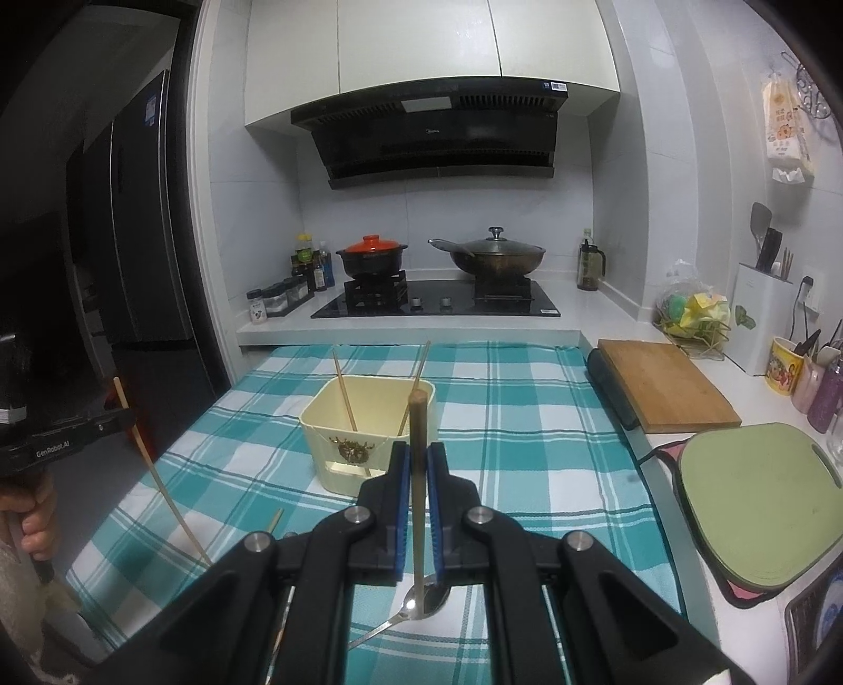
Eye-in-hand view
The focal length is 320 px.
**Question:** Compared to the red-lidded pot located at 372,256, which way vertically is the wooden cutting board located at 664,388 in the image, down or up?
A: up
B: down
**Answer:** B

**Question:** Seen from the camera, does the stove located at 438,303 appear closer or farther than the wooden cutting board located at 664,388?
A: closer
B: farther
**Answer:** B

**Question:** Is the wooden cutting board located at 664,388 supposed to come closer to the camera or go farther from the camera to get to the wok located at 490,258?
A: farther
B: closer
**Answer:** A

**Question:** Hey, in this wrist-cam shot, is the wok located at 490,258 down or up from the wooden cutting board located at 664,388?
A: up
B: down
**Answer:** A

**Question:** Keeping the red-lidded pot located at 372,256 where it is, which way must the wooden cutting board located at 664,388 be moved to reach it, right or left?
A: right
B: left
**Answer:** B

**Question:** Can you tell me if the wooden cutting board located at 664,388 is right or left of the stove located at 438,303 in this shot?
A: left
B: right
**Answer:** B

